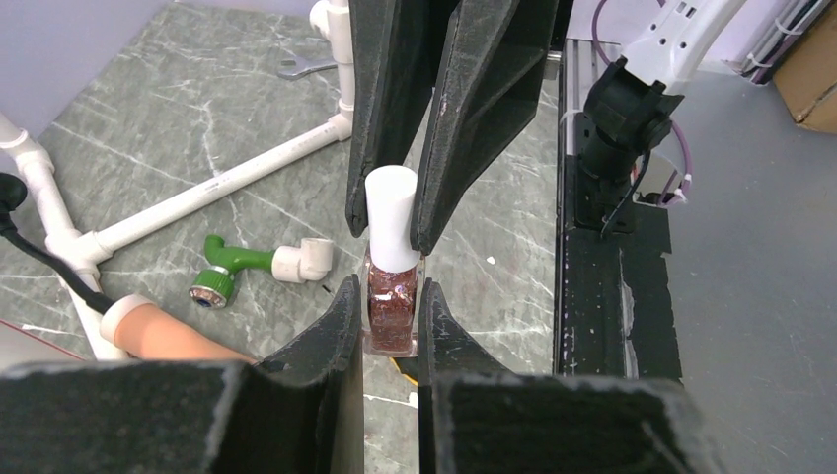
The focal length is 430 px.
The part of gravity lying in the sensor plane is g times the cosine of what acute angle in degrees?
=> 57
